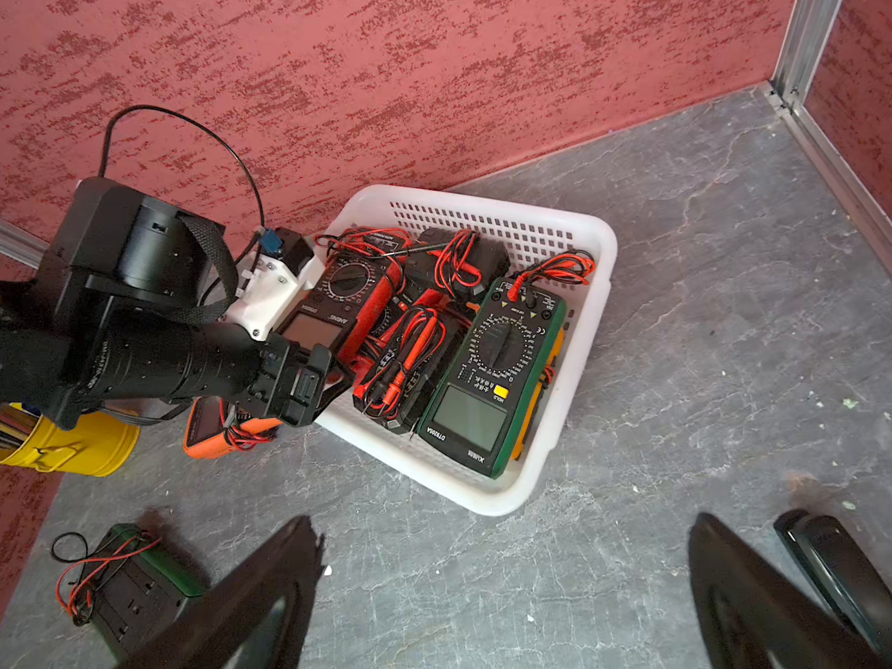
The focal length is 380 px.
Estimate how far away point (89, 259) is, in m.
0.216
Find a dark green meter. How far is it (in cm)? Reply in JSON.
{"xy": [474, 423], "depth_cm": 34.1}
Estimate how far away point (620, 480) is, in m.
0.358
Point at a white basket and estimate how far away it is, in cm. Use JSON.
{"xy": [539, 232], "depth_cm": 40.2}
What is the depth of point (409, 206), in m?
0.476
